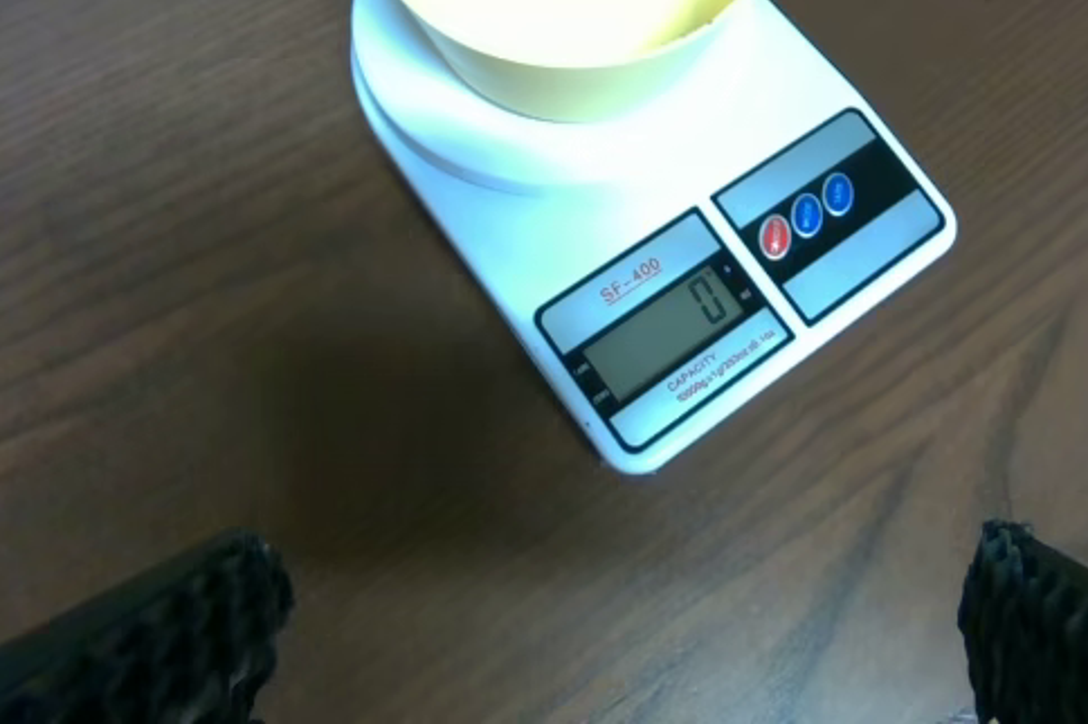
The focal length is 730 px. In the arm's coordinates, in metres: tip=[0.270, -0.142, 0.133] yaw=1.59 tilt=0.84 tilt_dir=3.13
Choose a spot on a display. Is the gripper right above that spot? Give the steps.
Display: at (653, 340)
Spot straight below the gripper: (607, 598)
Error right in the picture ≈ 0.012 m
Error up in the picture ≈ 0.077 m
Picture right, in the arm's axes = (cos(yaw), sin(yaw)) = (cos(1.59), sin(1.59)) = (-0.019, 1.000)
Picture up, in the arm's axes = (-sin(yaw), cos(yaw)) = (-1.000, -0.019)
Move = error right * picture right + error up * picture up = 0.012 * (-0.019, 1.000) + 0.077 * (-1.000, -0.019) = (-0.077, 0.011) m
Target = tip + move = (0.270, -0.142) + (-0.077, 0.011) = (0.193, -0.131) m
Distance to move = sqrt((-0.077)^2 + 0.011^2) = 0.078 m
Lined up (within 0.02 m)? 0.078 >= 0.02, so no
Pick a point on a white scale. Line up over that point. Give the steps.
White scale: at (682, 237)
Spot straight below the gripper: (607, 598)
Error right in the picture ≈ 0.022 m
Error up in the picture ≈ 0.113 m
Picture right, in the arm's axes = (cos(yaw), sin(yaw)) = (cos(1.59), sin(1.59)) = (-0.019, 1.000)
Picture up, in the arm's axes = (-sin(yaw), cos(yaw)) = (-1.000, -0.019)
Move = error right * picture right + error up * picture up = 0.022 * (-0.019, 1.000) + 0.113 * (-1.000, -0.019) = (-0.113, 0.020) m
Target = tip + move = (0.270, -0.142) + (-0.113, 0.020) = (0.157, -0.122) m
Distance to move = sqrt((-0.113)^2 + 0.020^2) = 0.115 m
Already lined up (within 0.02 m)? 0.115 >= 0.02, so no
